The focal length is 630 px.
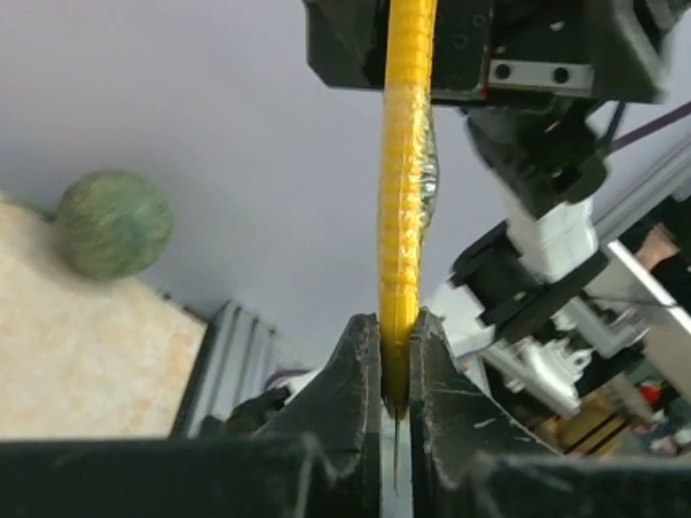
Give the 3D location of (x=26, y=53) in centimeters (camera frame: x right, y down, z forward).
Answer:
(-35.4, -22.8, 71.8)

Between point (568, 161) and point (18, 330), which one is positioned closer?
point (568, 161)

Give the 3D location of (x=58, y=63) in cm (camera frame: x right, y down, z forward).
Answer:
(-32.1, -21.9, 72.3)

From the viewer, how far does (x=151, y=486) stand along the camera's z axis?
0.03 meters

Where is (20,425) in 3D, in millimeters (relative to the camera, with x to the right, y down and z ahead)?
(-279, 143, 563)

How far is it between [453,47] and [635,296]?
2.732 feet

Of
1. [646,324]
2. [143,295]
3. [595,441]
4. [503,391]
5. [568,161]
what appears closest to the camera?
[568,161]

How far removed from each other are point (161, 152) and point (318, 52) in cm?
61.2

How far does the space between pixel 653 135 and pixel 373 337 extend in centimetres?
77.4

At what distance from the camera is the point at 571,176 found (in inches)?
13.61

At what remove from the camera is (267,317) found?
916mm

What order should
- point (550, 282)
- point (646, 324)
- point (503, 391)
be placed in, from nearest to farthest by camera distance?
1. point (550, 282)
2. point (646, 324)
3. point (503, 391)

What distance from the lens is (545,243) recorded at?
0.46 metres

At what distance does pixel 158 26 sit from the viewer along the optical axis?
70.2 cm

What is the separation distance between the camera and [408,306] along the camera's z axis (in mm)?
134

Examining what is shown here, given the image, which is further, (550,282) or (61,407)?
(61,407)

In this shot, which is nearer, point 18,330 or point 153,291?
point 18,330

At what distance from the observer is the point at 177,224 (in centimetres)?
82.9

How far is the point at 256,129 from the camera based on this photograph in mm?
763

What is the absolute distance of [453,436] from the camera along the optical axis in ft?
0.25

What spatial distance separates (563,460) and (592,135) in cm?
34.6

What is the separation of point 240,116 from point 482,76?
0.58m

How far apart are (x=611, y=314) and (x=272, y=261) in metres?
0.54
